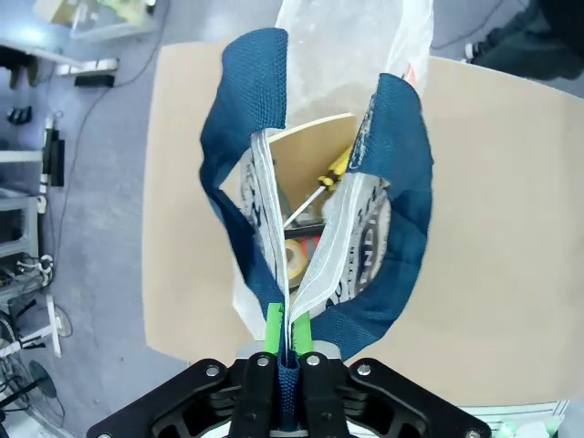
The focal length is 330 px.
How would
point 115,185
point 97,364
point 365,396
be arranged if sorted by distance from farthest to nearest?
point 97,364 > point 115,185 > point 365,396

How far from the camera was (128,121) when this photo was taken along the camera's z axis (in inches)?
60.37

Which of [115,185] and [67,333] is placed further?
[67,333]

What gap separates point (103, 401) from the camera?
1.91 meters

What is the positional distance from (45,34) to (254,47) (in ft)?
8.01

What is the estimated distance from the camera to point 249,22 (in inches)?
52.79

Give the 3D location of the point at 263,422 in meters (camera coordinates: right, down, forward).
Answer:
(-0.007, 0.049, 0.072)

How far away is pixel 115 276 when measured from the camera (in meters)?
1.69

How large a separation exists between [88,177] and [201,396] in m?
1.95

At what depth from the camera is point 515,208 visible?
1.449 feet

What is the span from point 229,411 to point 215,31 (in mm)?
1650

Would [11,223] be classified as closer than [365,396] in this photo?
No

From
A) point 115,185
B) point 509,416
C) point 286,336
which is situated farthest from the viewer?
point 115,185

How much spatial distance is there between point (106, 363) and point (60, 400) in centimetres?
102.6

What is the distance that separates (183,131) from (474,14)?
1.42 meters

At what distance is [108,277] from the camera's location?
170.3 centimetres

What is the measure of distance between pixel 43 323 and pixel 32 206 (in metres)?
0.92

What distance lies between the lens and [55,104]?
1647 mm

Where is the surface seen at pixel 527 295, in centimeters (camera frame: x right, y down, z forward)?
(40.1, 12.2, 45.2)

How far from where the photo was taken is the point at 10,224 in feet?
5.31

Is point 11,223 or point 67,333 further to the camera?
point 67,333

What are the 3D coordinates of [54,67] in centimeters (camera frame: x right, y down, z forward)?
(-157.9, -103.5, 162.2)

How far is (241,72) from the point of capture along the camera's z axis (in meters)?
0.12
